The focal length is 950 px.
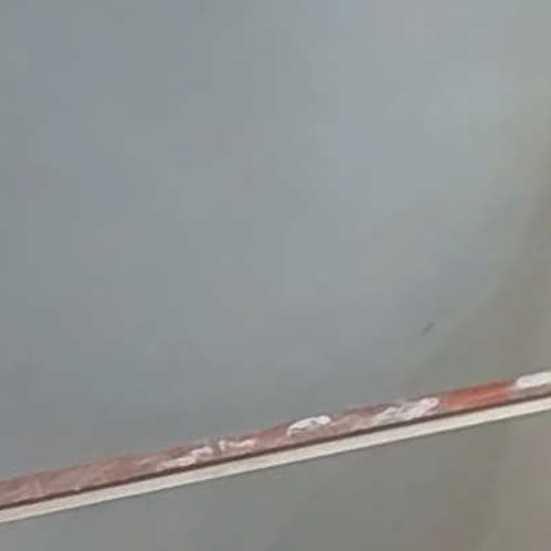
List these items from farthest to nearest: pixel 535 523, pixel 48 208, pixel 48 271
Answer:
pixel 535 523 → pixel 48 271 → pixel 48 208

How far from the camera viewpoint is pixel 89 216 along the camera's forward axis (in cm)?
55.9

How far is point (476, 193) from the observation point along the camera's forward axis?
831 millimetres

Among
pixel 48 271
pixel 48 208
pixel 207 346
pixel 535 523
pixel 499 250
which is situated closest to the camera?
pixel 48 208

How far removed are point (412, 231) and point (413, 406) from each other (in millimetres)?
204

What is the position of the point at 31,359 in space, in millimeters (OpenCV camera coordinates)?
(-175, 61, 686)

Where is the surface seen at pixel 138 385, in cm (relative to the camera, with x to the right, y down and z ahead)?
(-11.0, 8.8, 76.8)

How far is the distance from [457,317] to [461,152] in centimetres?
19.8

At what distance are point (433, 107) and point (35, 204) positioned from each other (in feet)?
1.215

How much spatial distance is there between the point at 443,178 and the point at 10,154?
0.443 meters

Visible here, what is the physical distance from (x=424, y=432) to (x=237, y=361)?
17.8 centimetres

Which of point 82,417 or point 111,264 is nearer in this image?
point 111,264

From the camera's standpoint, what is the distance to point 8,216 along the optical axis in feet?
1.710

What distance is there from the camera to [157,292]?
0.677 metres

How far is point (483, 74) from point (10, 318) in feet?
1.347

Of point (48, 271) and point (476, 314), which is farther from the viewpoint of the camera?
point (476, 314)

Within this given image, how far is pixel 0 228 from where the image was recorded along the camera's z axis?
531 mm

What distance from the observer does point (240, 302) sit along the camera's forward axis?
0.741 m

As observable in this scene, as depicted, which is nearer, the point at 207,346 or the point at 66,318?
the point at 66,318

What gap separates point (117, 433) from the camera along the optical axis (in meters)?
0.814

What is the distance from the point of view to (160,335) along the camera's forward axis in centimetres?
72.3

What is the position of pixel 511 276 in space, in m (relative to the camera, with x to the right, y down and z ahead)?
(0.222, 0.001, 0.897)

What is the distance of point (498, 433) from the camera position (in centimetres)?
99.0
